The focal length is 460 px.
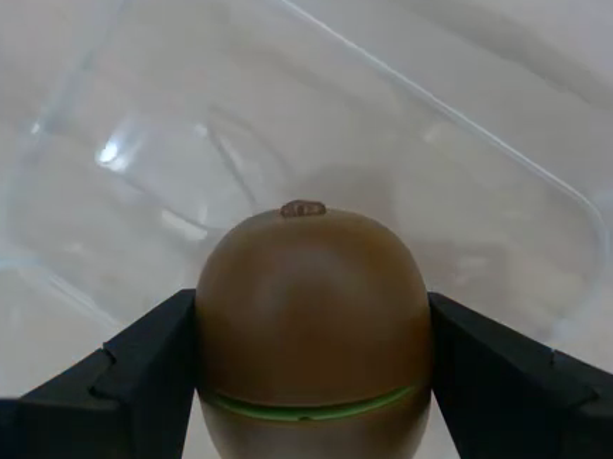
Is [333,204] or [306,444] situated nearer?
[306,444]

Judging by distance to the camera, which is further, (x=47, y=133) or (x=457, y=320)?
(x=47, y=133)

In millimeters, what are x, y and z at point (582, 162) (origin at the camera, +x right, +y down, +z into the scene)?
(79, -19, 135)

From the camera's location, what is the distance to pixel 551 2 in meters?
0.133

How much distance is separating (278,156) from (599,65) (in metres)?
0.094

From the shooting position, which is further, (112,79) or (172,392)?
(112,79)

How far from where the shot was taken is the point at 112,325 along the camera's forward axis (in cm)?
14.9

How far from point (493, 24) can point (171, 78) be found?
9.7 cm

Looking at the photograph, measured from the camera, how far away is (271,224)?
96 mm

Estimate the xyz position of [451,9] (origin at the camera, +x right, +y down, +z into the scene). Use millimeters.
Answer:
(42, -64, 135)

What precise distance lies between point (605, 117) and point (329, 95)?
78 millimetres

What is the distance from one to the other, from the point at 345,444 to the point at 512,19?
0.402 feet

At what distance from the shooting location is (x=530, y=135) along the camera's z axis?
136 mm

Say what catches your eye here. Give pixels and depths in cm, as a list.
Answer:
- brown kiwi ball (313, 311): 8.5 cm

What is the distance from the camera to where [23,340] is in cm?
15.2

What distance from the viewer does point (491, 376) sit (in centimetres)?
7.8

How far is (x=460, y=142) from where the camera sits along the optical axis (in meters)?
0.137

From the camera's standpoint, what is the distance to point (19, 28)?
0.145 metres
